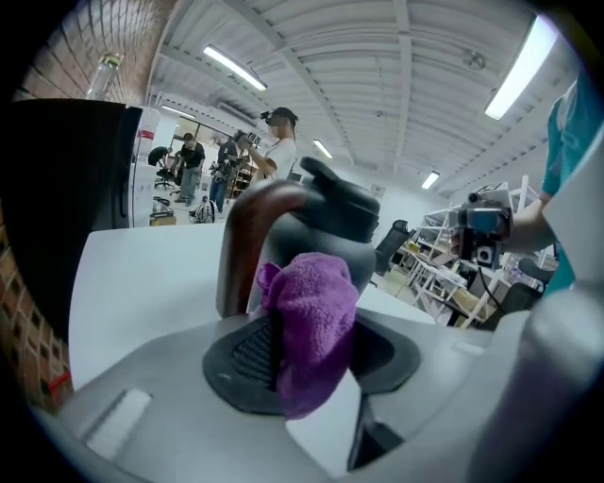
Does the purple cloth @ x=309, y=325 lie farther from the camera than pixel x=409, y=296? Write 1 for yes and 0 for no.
0

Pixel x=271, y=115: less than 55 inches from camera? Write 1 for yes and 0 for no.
1

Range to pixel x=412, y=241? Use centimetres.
About 280.5 centimetres

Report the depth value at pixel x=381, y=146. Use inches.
About 122.0 inches

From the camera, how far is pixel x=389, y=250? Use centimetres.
About 176.1 centimetres

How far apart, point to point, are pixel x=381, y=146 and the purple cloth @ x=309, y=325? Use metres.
About 4.383 metres

